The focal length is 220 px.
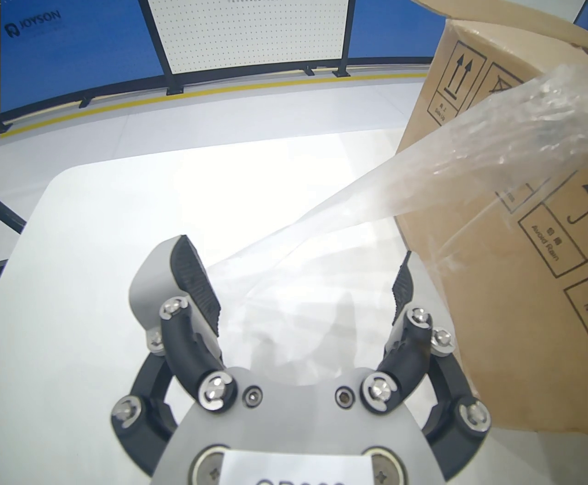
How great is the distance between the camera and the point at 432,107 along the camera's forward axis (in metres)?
0.167

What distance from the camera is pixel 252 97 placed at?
1.698 meters

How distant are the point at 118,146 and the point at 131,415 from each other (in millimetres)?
1755

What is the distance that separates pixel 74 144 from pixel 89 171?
5.361 feet

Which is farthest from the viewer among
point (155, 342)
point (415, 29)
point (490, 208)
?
point (415, 29)

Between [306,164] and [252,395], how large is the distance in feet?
0.935

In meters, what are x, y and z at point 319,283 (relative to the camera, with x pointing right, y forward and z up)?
(0.019, 0.205, -0.038)

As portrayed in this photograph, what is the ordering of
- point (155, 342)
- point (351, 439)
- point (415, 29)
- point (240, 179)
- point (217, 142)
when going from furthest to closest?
1. point (415, 29)
2. point (217, 142)
3. point (240, 179)
4. point (155, 342)
5. point (351, 439)

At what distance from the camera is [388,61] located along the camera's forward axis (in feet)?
6.734

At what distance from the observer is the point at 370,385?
2.40 inches

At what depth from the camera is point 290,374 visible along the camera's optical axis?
164 millimetres

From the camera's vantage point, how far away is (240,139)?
4.504ft

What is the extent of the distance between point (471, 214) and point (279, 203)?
0.183 m

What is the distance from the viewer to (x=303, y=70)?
197.6cm

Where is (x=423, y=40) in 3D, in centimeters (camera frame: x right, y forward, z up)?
(119.1, 195.2, 194.8)

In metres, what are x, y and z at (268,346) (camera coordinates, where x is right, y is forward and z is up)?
(-0.025, 0.175, -0.084)

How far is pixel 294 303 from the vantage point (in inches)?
7.65

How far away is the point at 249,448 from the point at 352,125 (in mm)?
1742

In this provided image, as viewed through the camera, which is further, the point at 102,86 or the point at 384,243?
the point at 102,86

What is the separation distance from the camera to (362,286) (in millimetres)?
204

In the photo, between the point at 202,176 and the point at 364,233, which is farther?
the point at 202,176

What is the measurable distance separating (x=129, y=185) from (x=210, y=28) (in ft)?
6.498

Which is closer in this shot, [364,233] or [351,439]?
[351,439]
